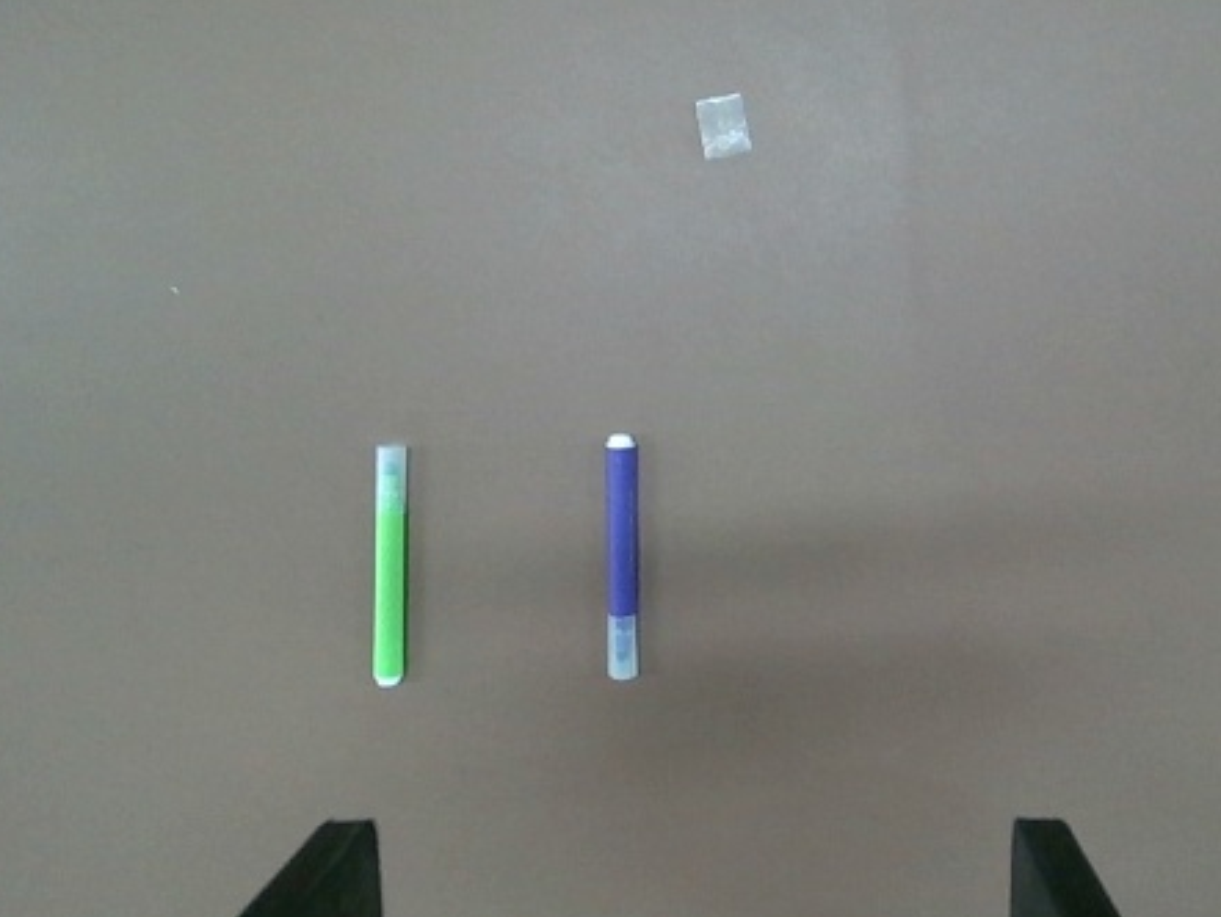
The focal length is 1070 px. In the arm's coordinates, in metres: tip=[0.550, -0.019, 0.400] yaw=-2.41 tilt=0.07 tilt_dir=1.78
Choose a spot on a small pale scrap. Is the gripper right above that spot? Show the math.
Small pale scrap: at (725, 128)
Where the gripper would land: (775, 440)
Offset right in the picture ≈ -0.024 m
Offset up in the picture ≈ 0.161 m
Picture right, in the arm's axes = (cos(yaw), sin(yaw)) = (cos(-2.41), sin(-2.41)) = (-0.744, -0.668)
Picture up, in the arm's axes = (-sin(yaw), cos(yaw)) = (0.668, -0.744)
Move = offset right × picture right + offset up × picture up = -0.024 × (-0.744, -0.668) + 0.161 × (0.668, -0.744) = (0.125, -0.104) m
New position = tip + move = (0.550, -0.019) + (0.125, -0.104) = (0.675, -0.123) m
Distance to move = √(0.125² + (-0.104)²) = 0.163 m
Lined up (within 0.02 m)? 0.163 ≥ 0.02, so no
